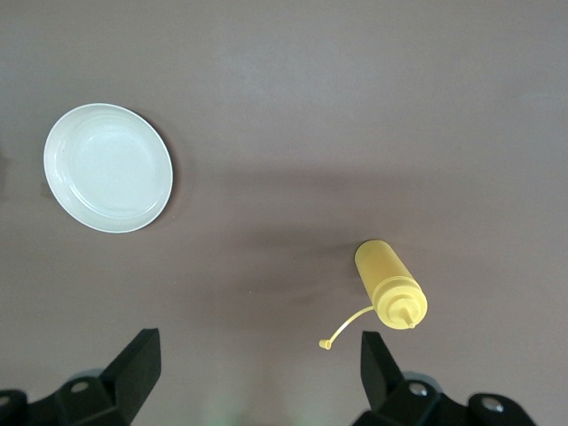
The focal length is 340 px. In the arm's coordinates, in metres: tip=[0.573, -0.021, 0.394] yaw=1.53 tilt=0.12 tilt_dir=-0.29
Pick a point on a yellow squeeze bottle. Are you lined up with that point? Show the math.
Yellow squeeze bottle: at (397, 297)
Spot straight below the gripper: (284, 193)
Offset right in the image: about 0.137 m
Offset up in the image: about -0.096 m
Image right, in the arm's axes = (cos(yaw), sin(yaw)) = (cos(1.53), sin(1.53)) = (0.041, 0.999)
Image up, in the arm's axes = (-sin(yaw), cos(yaw)) = (-0.999, 0.041)
Move = offset right * image right + offset up * image up = 0.137 * (0.041, 0.999) + (-0.096) * (-0.999, 0.041) = (0.102, 0.133) m
New position = tip + move = (0.573, -0.021) + (0.102, 0.133) = (0.675, 0.112) m
Length of the move = sqrt(0.102^2 + 0.133^2) = 0.168 m
Lined up (within 0.02 m)? 0.168 >= 0.02, so no
